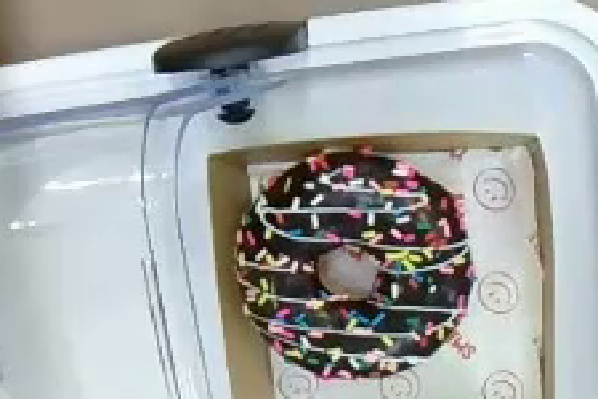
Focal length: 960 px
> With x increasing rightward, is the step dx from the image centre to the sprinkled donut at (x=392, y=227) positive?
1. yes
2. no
1
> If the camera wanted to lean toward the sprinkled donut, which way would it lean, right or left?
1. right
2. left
1
